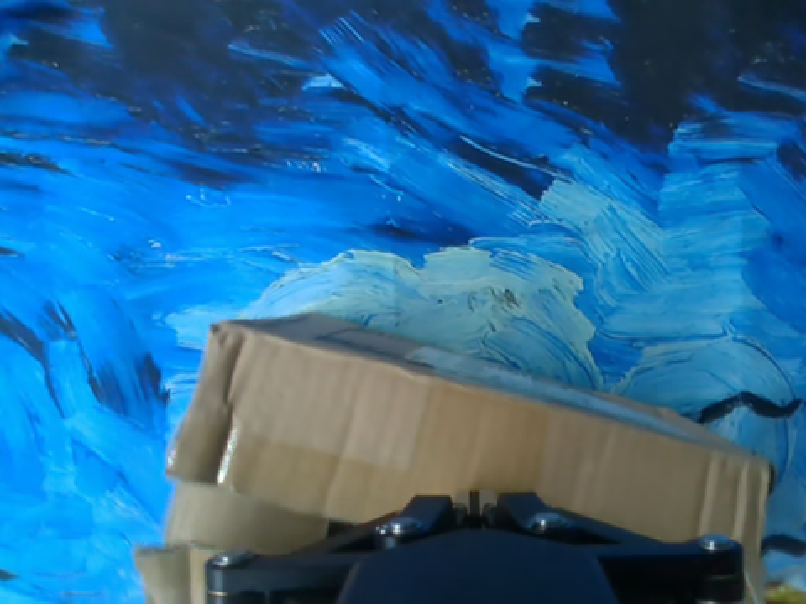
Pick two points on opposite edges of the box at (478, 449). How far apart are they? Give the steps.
Real size ≈ 20.6 cm
Endpoints: (168, 453), (734, 446)
Size in pixels = √((734 - 168)² + (453 - 446)²) = 566 px
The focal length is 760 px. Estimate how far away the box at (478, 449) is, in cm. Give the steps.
Distance = focal length × real size / size in pixels = 760 × 20.6 / 566 = 27.7 cm
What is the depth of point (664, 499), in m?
0.261
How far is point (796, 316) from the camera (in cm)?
41.3
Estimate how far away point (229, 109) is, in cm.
41.1
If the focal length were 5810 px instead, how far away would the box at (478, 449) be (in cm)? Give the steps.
Distance = focal length × real size / size in pixels = 5810 × 20.6 / 566 = 211.5 cm
